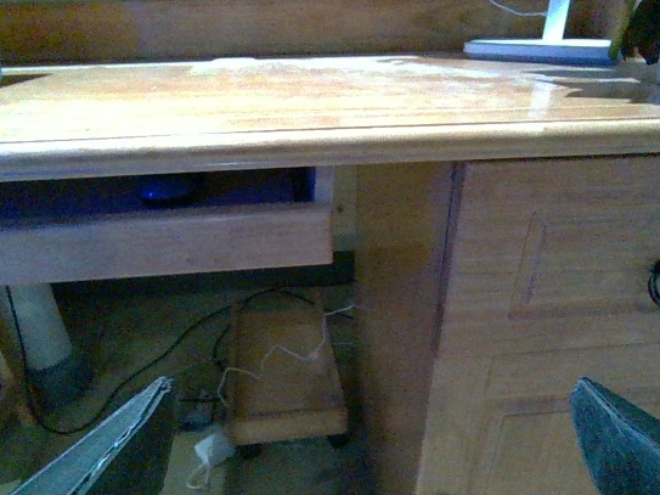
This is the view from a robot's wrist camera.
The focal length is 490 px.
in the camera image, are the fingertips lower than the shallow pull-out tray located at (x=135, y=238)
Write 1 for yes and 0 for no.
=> 1
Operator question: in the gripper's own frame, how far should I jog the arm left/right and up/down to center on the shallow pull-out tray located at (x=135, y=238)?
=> left 15.6 cm / down 8.1 cm
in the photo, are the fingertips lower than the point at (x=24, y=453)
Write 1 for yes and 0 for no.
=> 0
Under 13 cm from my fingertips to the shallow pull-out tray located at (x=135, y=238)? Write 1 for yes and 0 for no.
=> 0
